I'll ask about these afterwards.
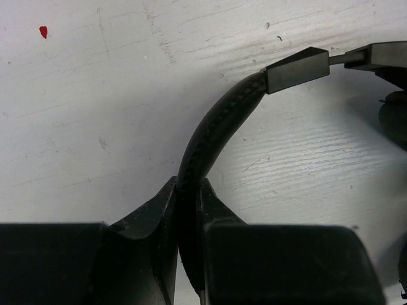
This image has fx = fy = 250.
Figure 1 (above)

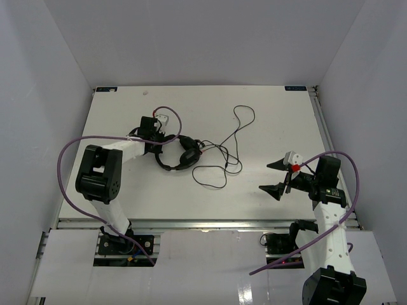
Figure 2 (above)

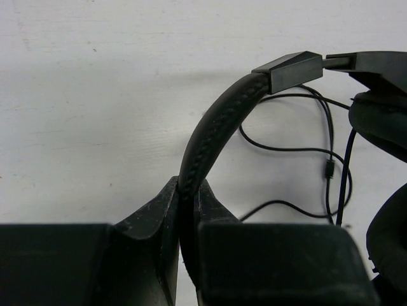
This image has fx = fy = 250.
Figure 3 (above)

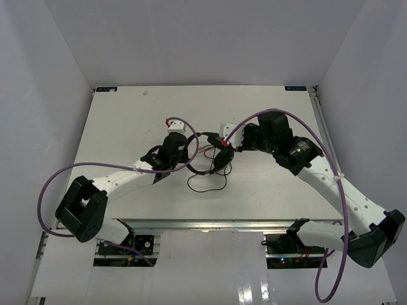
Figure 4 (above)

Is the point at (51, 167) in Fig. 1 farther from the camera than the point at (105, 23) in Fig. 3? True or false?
false

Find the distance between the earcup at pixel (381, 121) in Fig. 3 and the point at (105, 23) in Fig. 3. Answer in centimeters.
24.7

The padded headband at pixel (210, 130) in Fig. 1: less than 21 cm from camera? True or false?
true

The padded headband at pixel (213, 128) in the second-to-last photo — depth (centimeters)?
11.1

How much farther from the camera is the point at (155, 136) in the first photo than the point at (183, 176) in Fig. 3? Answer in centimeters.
2.9

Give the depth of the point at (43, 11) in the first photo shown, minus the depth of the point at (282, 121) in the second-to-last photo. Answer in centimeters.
-13.7

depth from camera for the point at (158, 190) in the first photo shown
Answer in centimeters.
15.3

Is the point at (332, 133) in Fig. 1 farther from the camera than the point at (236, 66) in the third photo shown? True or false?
false

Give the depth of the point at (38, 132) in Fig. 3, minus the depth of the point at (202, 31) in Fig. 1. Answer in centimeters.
9.6

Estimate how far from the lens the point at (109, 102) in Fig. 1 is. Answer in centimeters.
14.2

